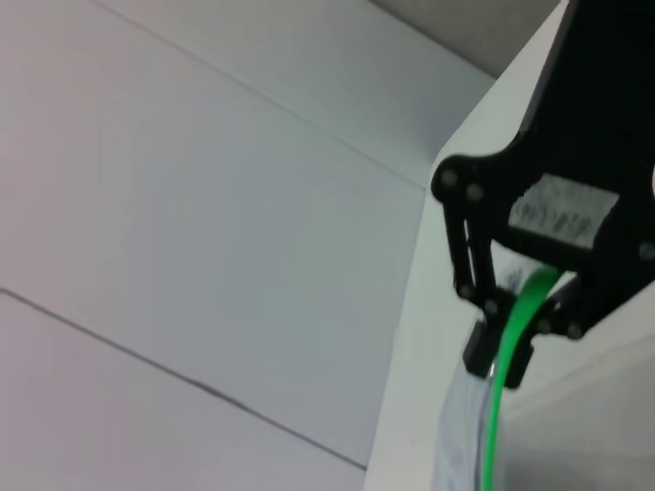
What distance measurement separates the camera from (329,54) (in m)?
0.84

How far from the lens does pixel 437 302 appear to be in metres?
0.56

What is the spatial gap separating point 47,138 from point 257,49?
307 millimetres

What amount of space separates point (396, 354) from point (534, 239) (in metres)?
0.45

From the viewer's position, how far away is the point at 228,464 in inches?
18.37

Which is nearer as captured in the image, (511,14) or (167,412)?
(167,412)

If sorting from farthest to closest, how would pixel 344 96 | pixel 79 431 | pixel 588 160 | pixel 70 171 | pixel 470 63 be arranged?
pixel 470 63 > pixel 344 96 > pixel 70 171 > pixel 79 431 > pixel 588 160

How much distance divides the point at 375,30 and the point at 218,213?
45.8 centimetres

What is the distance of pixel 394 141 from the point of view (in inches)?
31.07

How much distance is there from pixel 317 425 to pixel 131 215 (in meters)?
0.25

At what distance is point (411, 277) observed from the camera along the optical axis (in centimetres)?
66.3

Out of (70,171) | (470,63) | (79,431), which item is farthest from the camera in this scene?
(470,63)

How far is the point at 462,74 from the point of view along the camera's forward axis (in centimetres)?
94.5

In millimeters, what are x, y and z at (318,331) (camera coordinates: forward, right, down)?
(570, -2, 77)

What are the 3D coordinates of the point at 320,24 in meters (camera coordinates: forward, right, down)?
(0.871, 0.000, -0.312)

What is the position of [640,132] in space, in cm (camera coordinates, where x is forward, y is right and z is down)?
(15.0, 7.6, -2.8)

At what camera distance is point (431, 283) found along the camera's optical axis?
0.60 metres

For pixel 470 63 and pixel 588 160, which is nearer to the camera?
pixel 588 160

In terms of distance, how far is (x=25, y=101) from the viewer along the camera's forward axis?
1.942ft

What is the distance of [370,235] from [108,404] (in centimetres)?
32.7

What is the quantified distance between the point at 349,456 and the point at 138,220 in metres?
0.28

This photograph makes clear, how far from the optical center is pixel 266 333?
54.7 cm
